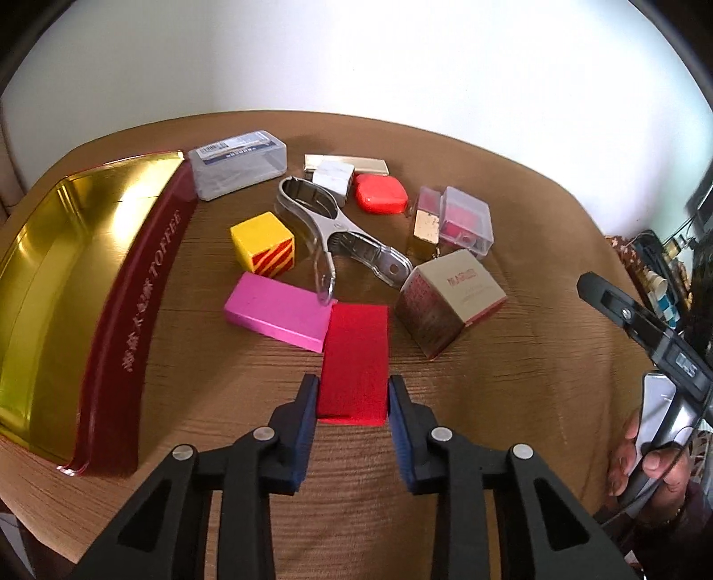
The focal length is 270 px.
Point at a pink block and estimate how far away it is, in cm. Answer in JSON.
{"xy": [276, 312], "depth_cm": 14.1}
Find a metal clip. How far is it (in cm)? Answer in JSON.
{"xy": [338, 232], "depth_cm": 16.7}
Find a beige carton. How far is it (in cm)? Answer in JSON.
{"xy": [450, 299], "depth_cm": 12.7}
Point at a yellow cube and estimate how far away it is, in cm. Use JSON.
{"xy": [262, 243], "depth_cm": 14.7}
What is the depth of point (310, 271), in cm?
17.7
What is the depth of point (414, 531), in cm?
9.9
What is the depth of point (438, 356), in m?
0.153
